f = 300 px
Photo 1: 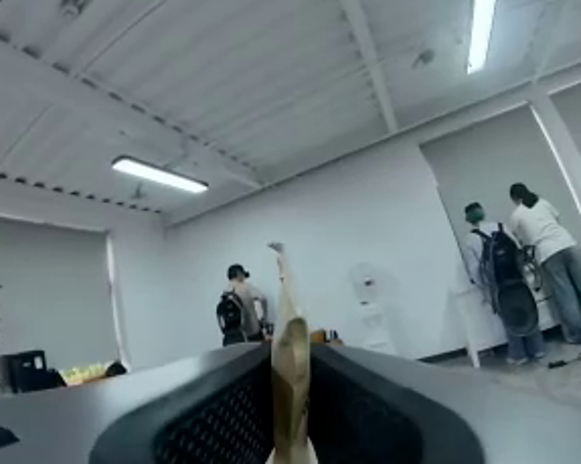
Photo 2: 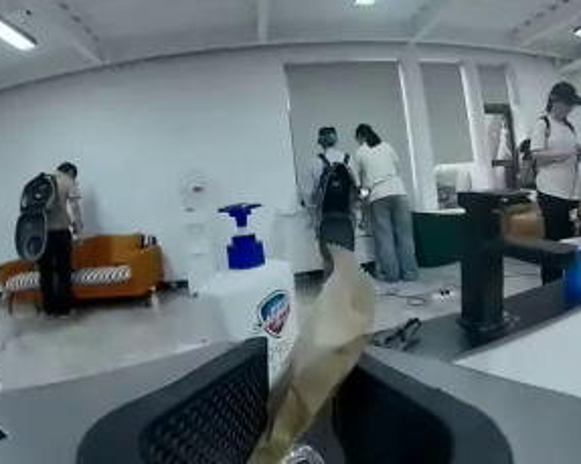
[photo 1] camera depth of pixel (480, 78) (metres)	2.83
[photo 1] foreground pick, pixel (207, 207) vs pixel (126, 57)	pixel (126, 57)
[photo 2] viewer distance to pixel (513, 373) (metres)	0.29
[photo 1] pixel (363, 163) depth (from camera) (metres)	3.60
